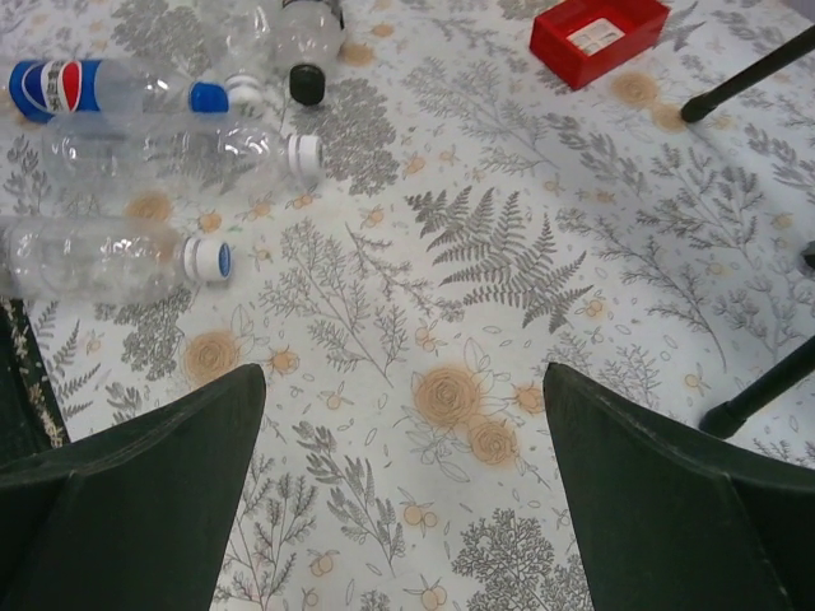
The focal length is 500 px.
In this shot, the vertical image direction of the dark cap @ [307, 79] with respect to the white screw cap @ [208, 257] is up.
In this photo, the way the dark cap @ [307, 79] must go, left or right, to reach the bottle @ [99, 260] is left.
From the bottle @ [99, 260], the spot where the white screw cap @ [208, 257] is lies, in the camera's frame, 2.8 inches to the right, 0.1 inches up and 0.4 inches forward.
